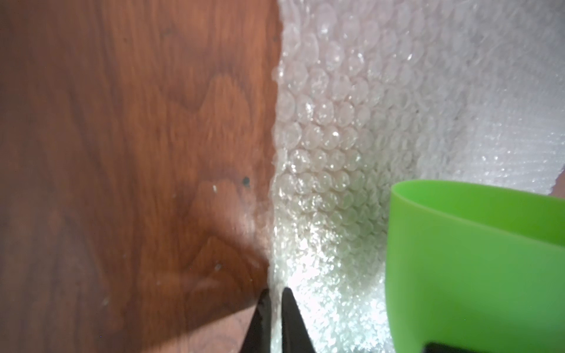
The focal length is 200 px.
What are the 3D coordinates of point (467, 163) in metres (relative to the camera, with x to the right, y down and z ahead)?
(0.126, -0.010, 0.132)

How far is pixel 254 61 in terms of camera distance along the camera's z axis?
66 mm

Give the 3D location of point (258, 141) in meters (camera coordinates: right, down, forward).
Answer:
(-0.008, -0.013, 0.073)

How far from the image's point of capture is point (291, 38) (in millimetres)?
68

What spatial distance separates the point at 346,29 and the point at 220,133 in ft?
0.195

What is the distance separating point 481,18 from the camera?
0.102 meters

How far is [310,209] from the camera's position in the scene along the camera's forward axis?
0.292 ft

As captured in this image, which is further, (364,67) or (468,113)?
(468,113)

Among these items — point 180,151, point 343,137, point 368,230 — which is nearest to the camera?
point 180,151

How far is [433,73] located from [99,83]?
135mm

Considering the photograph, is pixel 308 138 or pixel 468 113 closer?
pixel 308 138

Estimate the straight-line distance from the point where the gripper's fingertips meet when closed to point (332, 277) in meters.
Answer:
0.030

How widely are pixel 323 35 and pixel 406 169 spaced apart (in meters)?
0.078

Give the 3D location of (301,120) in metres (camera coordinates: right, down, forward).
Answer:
(0.009, -0.022, 0.077)

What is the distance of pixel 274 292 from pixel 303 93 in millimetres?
83

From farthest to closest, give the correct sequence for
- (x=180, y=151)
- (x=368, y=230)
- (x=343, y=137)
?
(x=368, y=230)
(x=343, y=137)
(x=180, y=151)

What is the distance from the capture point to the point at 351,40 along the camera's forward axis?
0.076m

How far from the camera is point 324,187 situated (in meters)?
0.089

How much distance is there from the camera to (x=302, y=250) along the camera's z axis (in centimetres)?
9.4

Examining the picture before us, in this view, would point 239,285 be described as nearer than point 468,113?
Yes

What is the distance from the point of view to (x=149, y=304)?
0.233 ft

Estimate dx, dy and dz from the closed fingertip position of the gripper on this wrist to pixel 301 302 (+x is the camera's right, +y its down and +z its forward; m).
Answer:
(0.011, 0.009, 0.006)

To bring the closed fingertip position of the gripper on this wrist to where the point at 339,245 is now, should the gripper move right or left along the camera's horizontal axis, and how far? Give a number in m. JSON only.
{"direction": "right", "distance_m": 0.031}

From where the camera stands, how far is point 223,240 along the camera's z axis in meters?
0.077

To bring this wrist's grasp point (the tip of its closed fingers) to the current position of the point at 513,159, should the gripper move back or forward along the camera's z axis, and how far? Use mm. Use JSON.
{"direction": "forward", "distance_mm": 61}

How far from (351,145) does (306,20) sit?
1.89 inches

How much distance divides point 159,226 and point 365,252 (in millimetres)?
103
